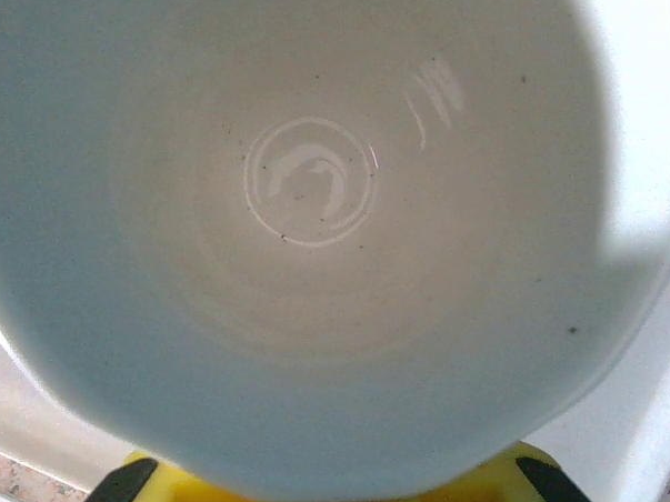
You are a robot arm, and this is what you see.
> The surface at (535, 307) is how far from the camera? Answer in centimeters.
6.7 cm.
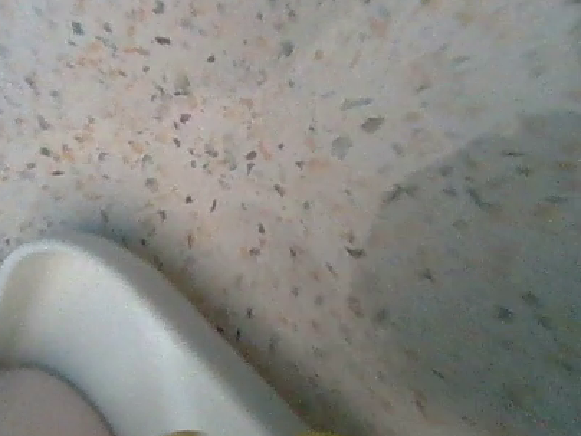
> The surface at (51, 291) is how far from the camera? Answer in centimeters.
13.9 cm.
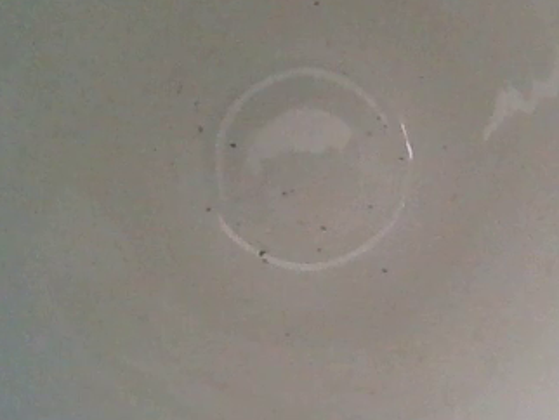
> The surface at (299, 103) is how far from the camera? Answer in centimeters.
15.2 cm.
